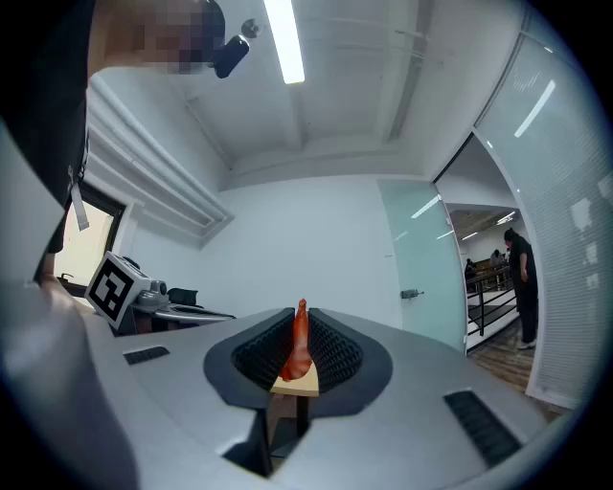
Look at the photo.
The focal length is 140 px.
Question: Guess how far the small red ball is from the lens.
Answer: I'd need a view that shows the small red ball, and this one doesn't.

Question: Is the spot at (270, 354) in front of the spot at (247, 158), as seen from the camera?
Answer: Yep

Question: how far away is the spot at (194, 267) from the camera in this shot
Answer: Approximately 1.67 m

